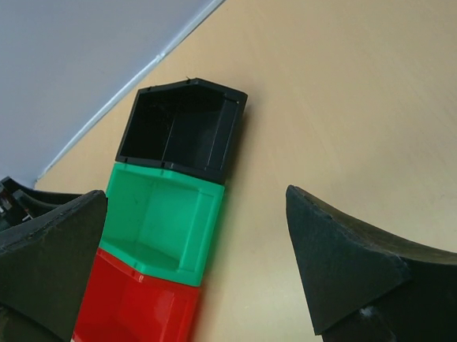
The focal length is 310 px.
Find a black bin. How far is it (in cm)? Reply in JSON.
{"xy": [182, 129], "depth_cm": 49.8}
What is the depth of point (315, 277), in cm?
11.1
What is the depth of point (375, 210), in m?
0.27
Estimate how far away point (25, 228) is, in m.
0.09
